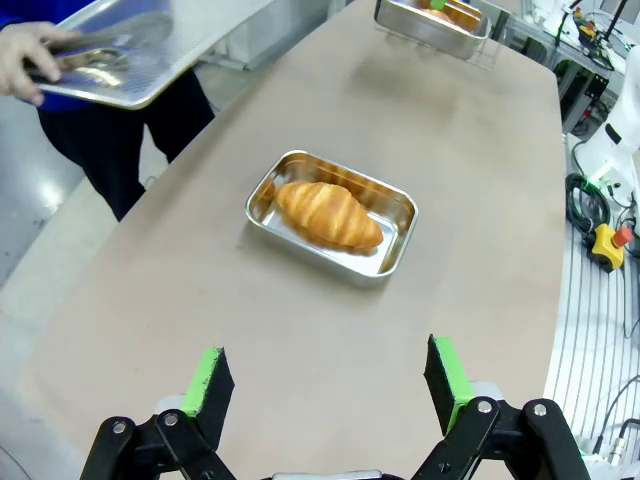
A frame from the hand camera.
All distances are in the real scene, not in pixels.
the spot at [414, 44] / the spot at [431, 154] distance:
374 millimetres
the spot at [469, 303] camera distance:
429 millimetres
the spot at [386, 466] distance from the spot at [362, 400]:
78 millimetres
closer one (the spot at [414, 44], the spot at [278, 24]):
the spot at [414, 44]
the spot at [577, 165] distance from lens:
778 millimetres
